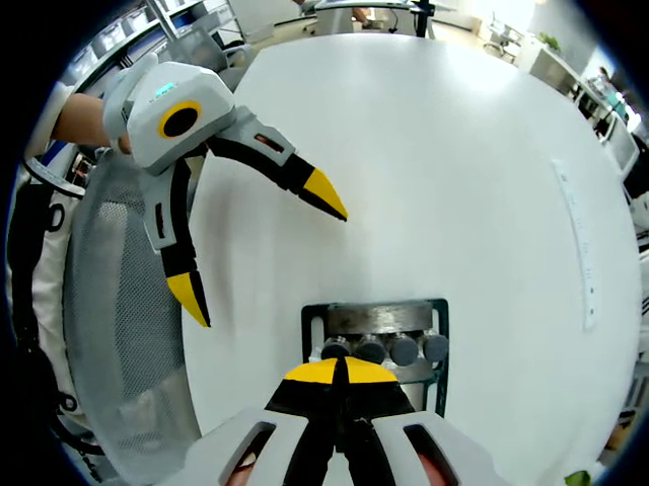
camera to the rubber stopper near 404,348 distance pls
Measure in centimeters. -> Around 12.5 cm
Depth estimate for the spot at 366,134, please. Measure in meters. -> Around 0.237 m
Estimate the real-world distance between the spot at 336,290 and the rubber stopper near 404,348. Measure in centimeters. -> Around 9.2 cm
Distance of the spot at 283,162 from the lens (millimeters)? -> Around 150 mm
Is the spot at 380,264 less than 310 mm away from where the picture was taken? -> Yes
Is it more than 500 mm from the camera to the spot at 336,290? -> No
